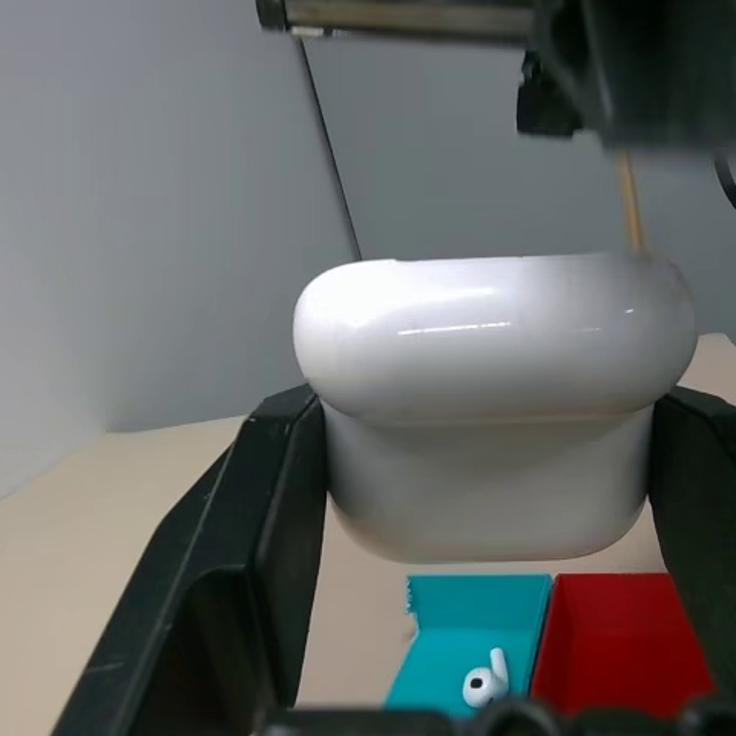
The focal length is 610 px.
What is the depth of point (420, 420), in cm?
7.9
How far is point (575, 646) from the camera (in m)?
0.261
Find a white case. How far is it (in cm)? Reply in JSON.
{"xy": [496, 407], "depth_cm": 7.5}
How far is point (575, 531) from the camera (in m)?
0.088
